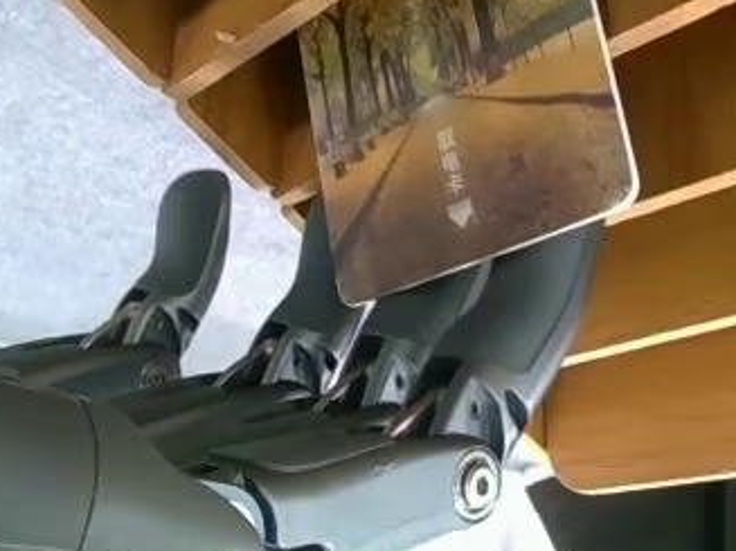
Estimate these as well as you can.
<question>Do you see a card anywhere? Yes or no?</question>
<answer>yes</answer>
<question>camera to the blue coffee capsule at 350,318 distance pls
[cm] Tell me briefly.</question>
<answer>There isn't a blue coffee capsule in this view.</answer>
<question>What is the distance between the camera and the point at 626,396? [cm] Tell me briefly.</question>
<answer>The point at 626,396 lies at roughly 17.5 centimetres from the camera.</answer>
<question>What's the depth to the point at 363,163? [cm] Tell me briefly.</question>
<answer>The distance from the camera to the point at 363,163 is 14.1 centimetres.</answer>
